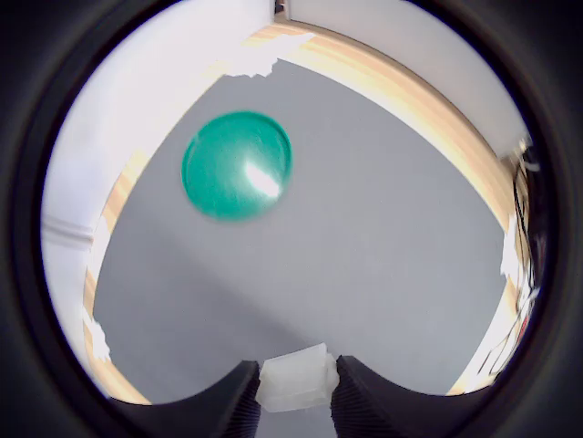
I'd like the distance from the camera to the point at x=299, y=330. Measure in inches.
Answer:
6.6 inches
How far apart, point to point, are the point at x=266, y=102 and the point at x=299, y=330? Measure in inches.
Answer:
7.2 inches
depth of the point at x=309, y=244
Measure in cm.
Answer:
17.7 centimeters
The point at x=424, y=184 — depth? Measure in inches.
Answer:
7.3 inches
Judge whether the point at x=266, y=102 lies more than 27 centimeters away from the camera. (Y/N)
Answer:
N
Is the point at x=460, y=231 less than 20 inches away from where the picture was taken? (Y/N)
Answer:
Y
